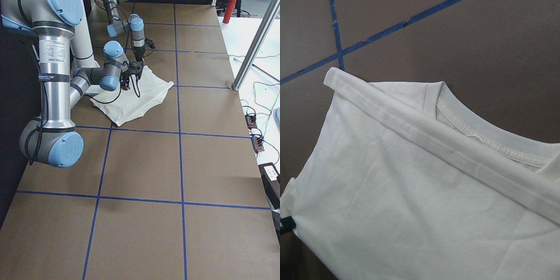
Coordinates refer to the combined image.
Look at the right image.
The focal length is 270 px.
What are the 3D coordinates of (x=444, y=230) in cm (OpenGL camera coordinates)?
(3.1, -11.4, -33.9)

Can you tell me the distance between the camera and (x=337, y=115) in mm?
435

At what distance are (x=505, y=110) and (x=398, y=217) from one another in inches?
7.83

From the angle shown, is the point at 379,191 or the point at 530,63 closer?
the point at 530,63

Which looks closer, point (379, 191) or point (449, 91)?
point (449, 91)

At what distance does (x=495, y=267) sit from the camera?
1.019ft

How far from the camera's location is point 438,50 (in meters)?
0.37

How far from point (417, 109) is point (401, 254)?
0.20 meters

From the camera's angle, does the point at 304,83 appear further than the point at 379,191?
Yes

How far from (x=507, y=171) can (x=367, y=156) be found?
201mm

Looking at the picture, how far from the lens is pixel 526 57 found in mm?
321

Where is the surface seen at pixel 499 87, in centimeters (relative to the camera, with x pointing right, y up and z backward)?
(9.7, 6.5, -33.2)

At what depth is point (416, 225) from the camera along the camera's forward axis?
356mm

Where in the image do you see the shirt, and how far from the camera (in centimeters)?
[402, 205], 36.9 centimeters

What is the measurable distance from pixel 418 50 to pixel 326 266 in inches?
13.94

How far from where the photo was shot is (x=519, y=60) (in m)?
0.32

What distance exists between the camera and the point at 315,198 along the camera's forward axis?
0.44 m

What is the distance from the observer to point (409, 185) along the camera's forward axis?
14.45 inches
